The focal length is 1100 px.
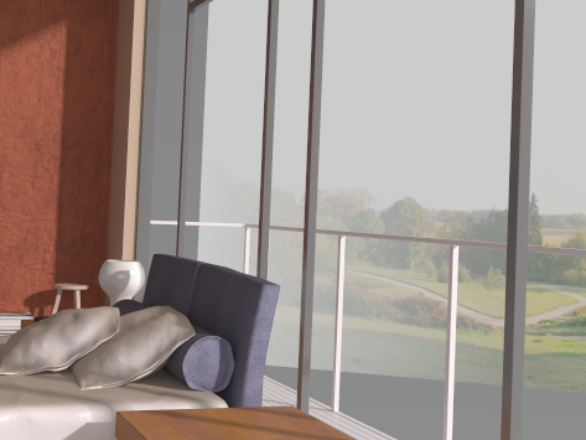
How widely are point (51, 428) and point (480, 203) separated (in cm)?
2089

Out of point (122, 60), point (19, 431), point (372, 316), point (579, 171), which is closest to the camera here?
point (19, 431)

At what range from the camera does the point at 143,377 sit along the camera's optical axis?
384 cm

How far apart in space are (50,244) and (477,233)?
1674cm

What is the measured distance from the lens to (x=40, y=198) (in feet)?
26.0

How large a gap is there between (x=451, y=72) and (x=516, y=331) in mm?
21436

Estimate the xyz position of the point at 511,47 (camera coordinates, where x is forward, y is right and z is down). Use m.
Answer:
(23.48, 4.72, -3.73)

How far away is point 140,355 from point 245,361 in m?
0.39

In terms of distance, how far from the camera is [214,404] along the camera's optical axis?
11.7 feet

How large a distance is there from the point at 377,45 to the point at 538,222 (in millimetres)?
5337

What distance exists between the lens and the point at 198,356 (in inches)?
147

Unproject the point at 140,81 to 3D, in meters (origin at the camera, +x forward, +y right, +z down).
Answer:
(7.57, -1.05, -0.96)

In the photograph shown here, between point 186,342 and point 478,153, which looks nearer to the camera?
point 186,342

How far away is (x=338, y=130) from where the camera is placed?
24.8m

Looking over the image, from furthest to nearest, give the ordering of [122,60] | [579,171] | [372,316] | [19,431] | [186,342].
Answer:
[372,316] > [579,171] > [122,60] > [186,342] > [19,431]

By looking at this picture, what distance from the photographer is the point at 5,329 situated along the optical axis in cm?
735

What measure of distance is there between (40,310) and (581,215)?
55.7 ft

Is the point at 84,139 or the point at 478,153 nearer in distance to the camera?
the point at 84,139

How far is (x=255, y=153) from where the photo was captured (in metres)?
25.5

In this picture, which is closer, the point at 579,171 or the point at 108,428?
the point at 108,428

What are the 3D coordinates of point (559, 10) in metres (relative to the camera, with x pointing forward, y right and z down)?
(23.12, 5.70, -4.48)

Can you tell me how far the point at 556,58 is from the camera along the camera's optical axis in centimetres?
2314

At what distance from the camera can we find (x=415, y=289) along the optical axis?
24161mm
